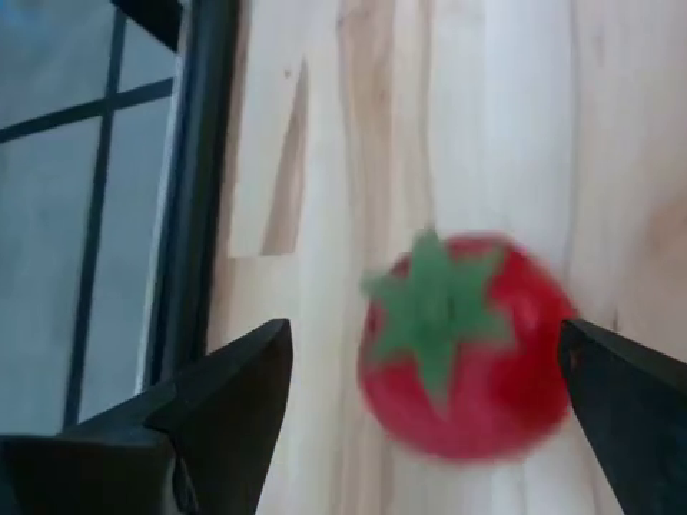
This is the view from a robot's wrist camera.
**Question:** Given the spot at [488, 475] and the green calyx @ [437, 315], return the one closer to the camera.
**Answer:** the green calyx @ [437, 315]

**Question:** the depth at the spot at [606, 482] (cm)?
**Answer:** ~14.5 cm

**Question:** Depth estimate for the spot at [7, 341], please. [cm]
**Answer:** ~177.5 cm

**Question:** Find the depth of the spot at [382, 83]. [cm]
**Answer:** ~21.8 cm

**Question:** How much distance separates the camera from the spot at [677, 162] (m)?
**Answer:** ~0.153 m

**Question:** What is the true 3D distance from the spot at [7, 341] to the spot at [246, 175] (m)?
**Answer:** ~1.953 m

